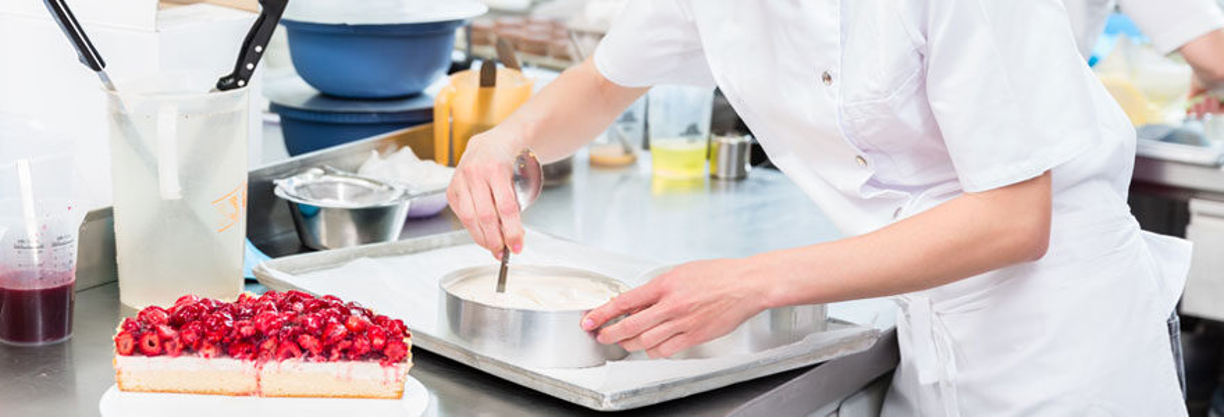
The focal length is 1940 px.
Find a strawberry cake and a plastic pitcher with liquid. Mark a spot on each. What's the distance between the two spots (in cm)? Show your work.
Strawberry cake: at (264, 349), depth: about 166.6 cm
Plastic pitcher with liquid: at (177, 186), depth: about 187.7 cm
Difference across the image: about 18.7 cm
Depth difference = 187.7 - 166.6 = 21.1 cm
Total distance = sqrt(difference across the image^2 + depth difference^2) = sqrt(18.7^2 + 21.1^2) = 28.2 cm
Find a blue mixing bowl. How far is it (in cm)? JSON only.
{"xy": [372, 56], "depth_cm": 254.7}
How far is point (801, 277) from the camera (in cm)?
169.3
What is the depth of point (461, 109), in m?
2.527
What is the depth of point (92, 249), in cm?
200.2
